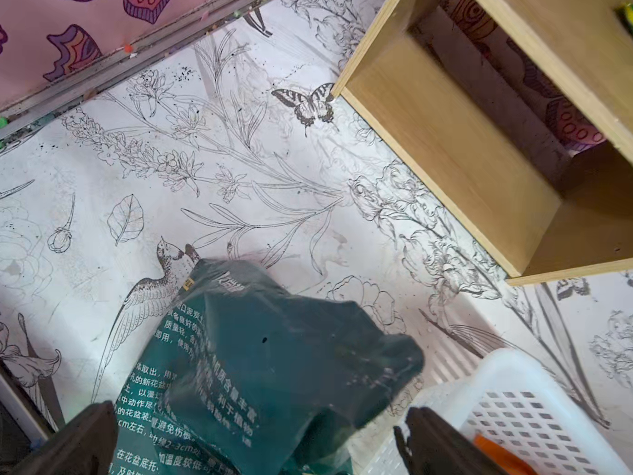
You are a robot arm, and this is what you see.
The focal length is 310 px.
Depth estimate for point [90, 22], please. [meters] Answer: 0.307 meters
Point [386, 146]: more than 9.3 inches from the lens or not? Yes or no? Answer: Yes
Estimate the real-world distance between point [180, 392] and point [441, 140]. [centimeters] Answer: 40.6 centimeters
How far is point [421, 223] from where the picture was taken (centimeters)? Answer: 40.6 centimeters
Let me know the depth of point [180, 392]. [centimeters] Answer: 14.8 centimeters
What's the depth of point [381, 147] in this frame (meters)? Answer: 0.415 meters
